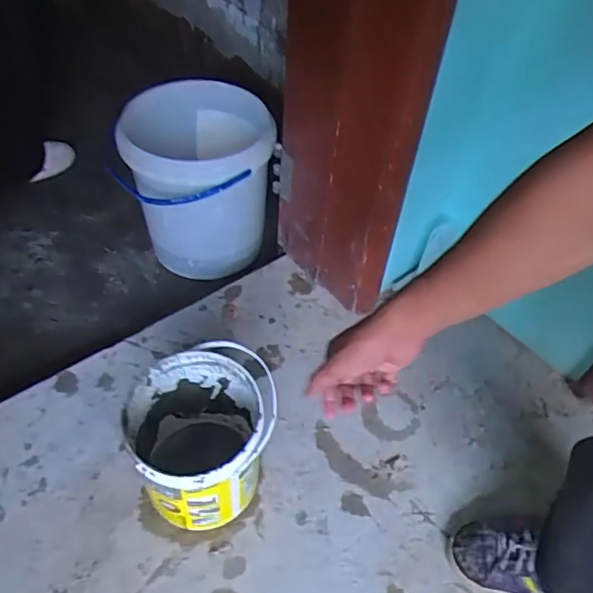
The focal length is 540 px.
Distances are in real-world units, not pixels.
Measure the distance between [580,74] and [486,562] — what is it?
78.5 centimetres

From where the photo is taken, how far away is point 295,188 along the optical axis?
961 mm

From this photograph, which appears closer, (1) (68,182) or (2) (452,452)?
(2) (452,452)

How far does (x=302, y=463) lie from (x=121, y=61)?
1228 millimetres

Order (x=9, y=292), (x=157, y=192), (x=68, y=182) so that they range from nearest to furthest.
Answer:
(x=157, y=192), (x=9, y=292), (x=68, y=182)

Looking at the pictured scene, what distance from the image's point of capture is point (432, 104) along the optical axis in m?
0.834

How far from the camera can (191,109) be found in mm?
1147

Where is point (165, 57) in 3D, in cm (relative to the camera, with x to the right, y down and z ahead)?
(-36.0, -65.6, 147.9)

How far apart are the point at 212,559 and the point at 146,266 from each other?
658 mm

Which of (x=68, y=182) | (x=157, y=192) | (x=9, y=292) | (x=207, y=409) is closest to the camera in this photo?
(x=207, y=409)

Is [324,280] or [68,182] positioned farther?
[68,182]

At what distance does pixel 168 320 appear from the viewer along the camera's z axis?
1011mm

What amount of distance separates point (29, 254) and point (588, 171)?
3.879 feet

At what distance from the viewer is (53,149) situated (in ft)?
4.555

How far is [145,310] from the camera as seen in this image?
1142 millimetres

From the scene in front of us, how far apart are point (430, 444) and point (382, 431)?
0.079m

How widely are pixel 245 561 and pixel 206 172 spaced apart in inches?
24.86

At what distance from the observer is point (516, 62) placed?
2.760 ft

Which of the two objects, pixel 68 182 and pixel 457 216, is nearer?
pixel 457 216

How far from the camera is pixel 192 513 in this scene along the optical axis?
719 millimetres

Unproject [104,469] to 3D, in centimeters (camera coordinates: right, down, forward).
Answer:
(-29.1, 26.3, 82.0)

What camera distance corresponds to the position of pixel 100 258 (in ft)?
4.017

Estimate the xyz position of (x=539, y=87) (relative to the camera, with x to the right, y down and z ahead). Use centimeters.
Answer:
(40.4, -34.7, 89.7)
